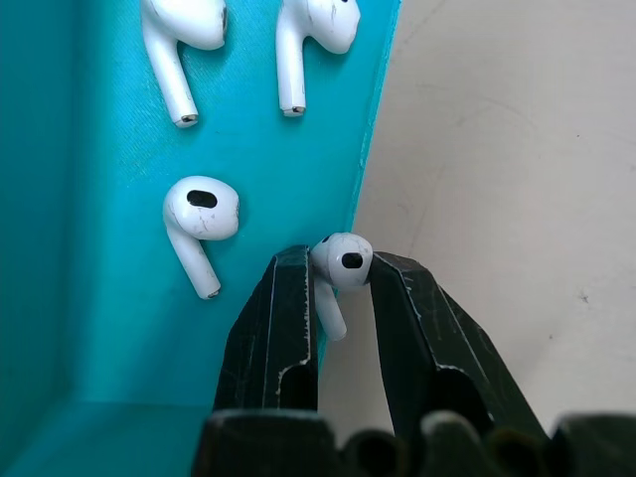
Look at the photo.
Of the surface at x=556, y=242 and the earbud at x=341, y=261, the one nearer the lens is the earbud at x=341, y=261.
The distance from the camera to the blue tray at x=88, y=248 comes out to four inches.
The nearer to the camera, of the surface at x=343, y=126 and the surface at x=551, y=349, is the surface at x=343, y=126.
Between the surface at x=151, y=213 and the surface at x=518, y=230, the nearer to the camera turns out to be the surface at x=151, y=213.
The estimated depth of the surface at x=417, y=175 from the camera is five inches.
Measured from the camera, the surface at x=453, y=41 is four inches away.
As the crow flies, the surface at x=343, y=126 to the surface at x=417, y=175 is one inch.
